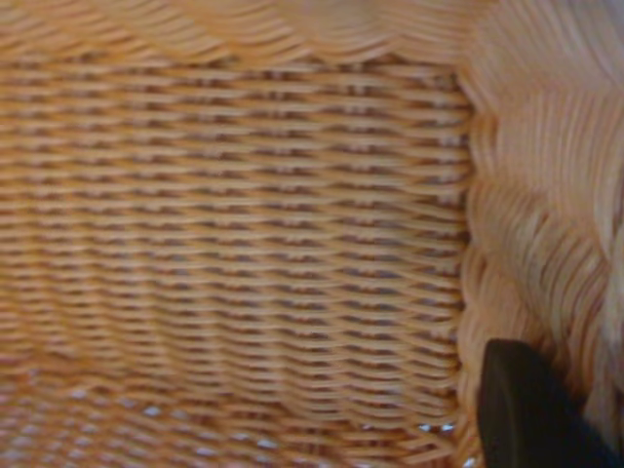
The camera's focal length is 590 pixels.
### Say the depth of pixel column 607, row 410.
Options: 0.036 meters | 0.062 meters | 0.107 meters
0.107 meters

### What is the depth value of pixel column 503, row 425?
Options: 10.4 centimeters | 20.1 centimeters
10.4 centimeters

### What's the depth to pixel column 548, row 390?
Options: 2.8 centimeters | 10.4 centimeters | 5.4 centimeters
10.4 centimeters

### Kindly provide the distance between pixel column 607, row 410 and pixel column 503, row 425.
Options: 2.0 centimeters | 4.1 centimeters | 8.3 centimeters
2.0 centimeters

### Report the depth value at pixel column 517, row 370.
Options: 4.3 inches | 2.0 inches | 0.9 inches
4.3 inches

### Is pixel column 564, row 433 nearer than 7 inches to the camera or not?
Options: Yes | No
Yes

